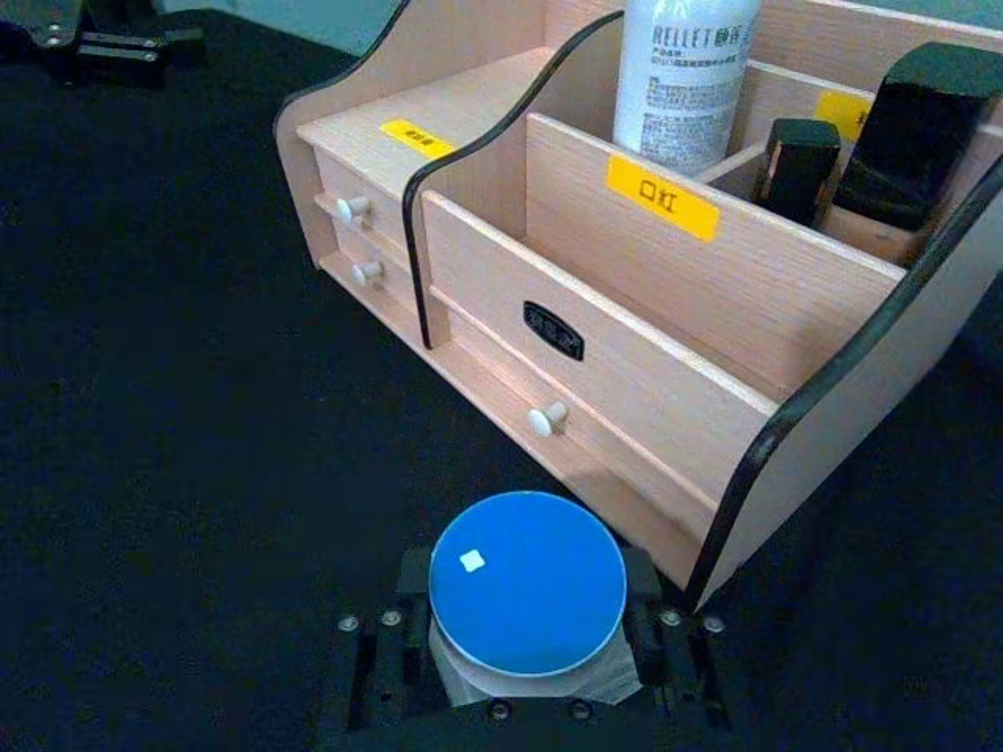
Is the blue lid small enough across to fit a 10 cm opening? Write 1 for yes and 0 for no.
1
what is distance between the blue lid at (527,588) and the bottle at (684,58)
17.3 cm.
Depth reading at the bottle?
20.1 cm.
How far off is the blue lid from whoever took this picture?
14.5 cm.
